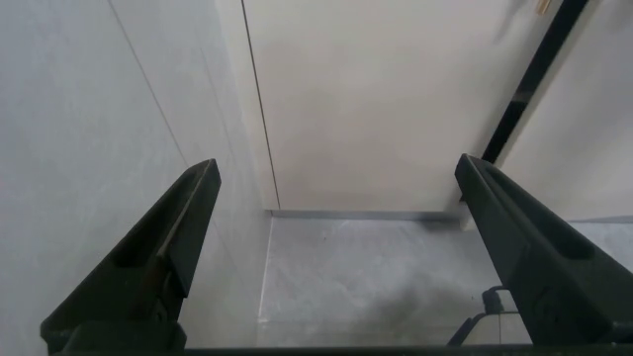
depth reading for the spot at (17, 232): 149 millimetres
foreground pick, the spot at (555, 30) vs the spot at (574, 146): The spot at (555, 30)
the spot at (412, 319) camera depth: 676 millimetres
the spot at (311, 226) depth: 814 millimetres
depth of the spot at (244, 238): 558 millimetres
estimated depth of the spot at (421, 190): 676 millimetres
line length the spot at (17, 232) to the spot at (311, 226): 684 millimetres
